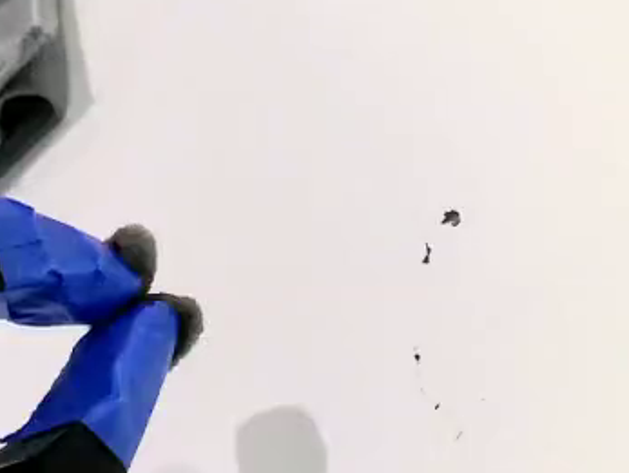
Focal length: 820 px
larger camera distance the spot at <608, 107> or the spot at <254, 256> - The spot at <254, 256>.
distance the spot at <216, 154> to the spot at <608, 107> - 10.5 centimetres.
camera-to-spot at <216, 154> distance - 22.1 centimetres.
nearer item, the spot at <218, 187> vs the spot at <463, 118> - The spot at <463, 118>.
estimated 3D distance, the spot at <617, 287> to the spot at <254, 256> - 8.4 centimetres.
